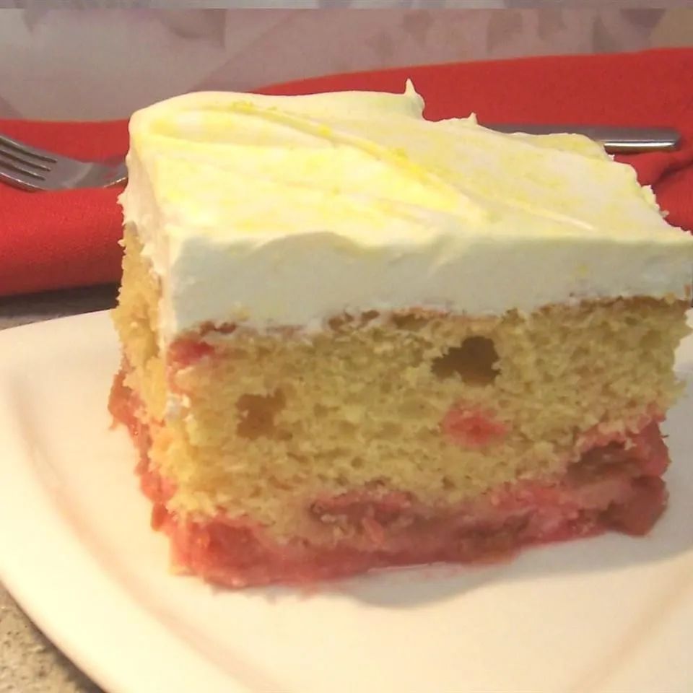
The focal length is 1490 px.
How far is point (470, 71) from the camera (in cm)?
39.1
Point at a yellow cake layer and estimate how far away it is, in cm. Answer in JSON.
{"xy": [387, 401], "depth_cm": 22.7}
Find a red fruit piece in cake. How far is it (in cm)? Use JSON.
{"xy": [472, 426], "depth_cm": 23.2}
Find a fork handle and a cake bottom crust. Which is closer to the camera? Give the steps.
Fork handle: at (605, 136), depth ≈ 34.6 cm
Cake bottom crust: at (413, 523), depth ≈ 23.7 cm
Comparison: 23.7 < 34.6
Closer to the camera: cake bottom crust
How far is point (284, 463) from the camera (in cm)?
22.7
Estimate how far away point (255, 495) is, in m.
0.228
